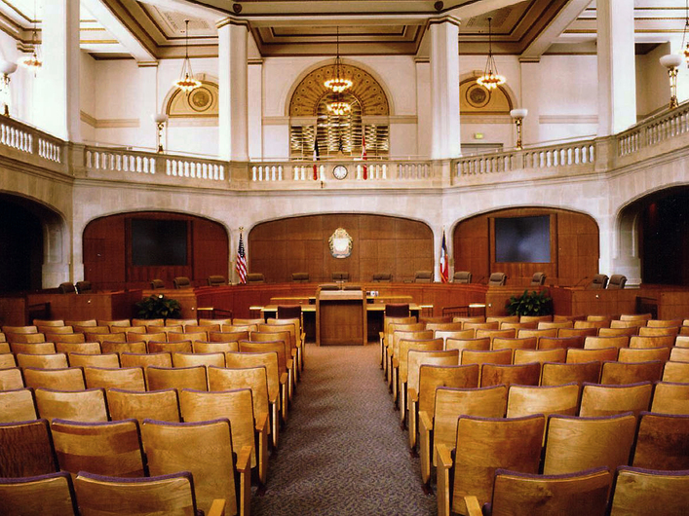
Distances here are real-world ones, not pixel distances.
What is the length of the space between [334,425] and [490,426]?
2.48 metres

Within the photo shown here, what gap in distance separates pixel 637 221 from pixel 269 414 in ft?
36.4

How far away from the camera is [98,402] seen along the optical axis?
284 centimetres

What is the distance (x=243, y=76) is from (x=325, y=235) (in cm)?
530

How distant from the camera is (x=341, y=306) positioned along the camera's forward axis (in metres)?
8.90

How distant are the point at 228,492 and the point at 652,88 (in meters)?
20.5

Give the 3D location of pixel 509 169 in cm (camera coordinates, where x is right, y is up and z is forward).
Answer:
(455, 243, 1324)

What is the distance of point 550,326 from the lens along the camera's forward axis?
18.9ft

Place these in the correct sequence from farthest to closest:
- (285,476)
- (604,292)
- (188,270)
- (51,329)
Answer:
(188,270)
(604,292)
(51,329)
(285,476)

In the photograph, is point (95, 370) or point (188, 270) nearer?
point (95, 370)

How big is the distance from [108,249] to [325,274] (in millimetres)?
6072

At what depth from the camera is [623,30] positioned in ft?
38.1

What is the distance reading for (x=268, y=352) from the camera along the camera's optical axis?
13.3 feet

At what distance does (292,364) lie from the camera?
5271 mm

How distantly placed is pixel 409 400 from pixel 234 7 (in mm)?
13954

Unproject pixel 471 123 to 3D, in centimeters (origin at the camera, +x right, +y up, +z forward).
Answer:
(474, 504, 1795)

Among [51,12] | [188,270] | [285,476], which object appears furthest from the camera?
[188,270]

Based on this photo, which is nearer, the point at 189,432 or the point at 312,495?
the point at 189,432

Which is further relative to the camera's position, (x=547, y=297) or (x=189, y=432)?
(x=547, y=297)

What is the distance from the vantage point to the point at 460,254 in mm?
14503

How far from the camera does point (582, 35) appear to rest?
16269 mm

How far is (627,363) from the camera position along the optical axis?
3.44 m

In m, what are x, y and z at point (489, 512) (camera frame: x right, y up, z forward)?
(0.57, -1.00, 1.88)
